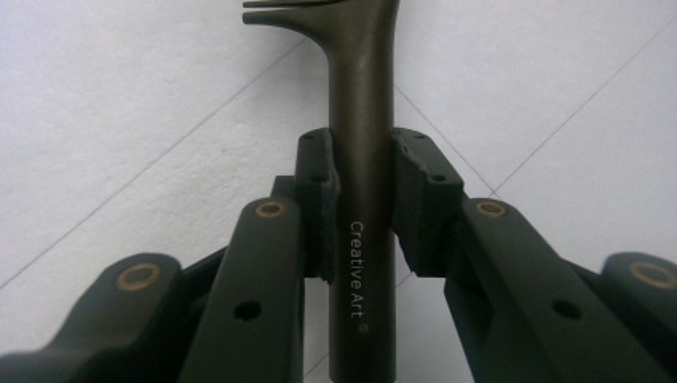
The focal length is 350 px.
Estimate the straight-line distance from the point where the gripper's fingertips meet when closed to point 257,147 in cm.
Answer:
4.3

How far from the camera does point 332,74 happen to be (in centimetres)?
9.9

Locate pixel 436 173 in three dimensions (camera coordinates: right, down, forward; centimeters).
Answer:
(2.4, -0.4, 8.3)

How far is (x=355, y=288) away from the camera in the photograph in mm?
94

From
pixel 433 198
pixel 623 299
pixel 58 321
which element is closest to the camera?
pixel 623 299

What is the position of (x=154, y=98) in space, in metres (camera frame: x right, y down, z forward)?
(-0.069, -0.035, 0.129)

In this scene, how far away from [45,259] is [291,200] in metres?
0.100

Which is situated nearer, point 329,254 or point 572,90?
point 329,254

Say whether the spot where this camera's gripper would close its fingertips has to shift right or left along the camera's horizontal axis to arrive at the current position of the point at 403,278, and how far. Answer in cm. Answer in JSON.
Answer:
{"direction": "right", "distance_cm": 1.9}

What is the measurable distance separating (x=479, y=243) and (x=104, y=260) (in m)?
0.124

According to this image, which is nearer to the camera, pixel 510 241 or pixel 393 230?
pixel 510 241

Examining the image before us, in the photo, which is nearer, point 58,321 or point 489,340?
point 489,340

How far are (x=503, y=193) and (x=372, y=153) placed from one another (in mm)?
65

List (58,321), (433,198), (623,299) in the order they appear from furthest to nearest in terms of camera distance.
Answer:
(58,321)
(433,198)
(623,299)

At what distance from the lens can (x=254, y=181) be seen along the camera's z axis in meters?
0.128

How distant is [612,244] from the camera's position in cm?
13.2

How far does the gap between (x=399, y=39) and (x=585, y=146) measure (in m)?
0.084

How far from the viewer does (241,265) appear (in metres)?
0.063

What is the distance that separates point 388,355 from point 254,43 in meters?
0.119

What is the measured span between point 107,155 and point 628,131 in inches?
7.91

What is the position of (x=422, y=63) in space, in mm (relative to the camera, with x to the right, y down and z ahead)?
(33, -51, 136)

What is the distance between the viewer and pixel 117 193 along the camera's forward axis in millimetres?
125

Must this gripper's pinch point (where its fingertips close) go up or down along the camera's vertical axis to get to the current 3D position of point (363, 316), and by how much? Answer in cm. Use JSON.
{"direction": "down", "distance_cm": 3.8}

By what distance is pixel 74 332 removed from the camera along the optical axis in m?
0.049

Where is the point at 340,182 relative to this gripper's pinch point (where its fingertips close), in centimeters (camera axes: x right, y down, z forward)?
(-0.4, 0.2, -1.0)

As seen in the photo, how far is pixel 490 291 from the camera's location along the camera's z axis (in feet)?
0.210

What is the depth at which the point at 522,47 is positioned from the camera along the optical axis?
0.139 metres
